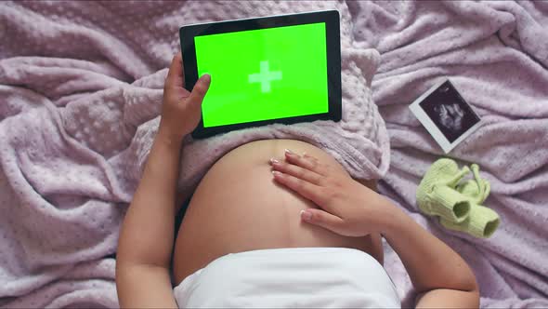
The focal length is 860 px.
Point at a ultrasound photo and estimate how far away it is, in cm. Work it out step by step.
Position in the image: (449, 112)
Edges: (433, 92), (465, 131)
Size in pixels = √((465 - 433)² + (131 - 92)²) = 50 px
Actual size ≈ 8.9 cm
Depth = focal length × actual size / size in pixels = 860 × 8.9 / 50 = 153.1 cm
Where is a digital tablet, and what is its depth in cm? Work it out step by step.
Position in the image: (265, 70)
Edges: (185, 77), (339, 62)
Size in pixels = √((339 - 185)² + (77 - 62)²) = 155 px
Actual size ≈ 22.6 cm
Depth = focal length × actual size / size in pixels = 860 × 22.6 / 155 = 125.4 cm
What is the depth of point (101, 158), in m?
1.414
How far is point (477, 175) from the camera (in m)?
1.453
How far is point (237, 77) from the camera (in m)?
1.253
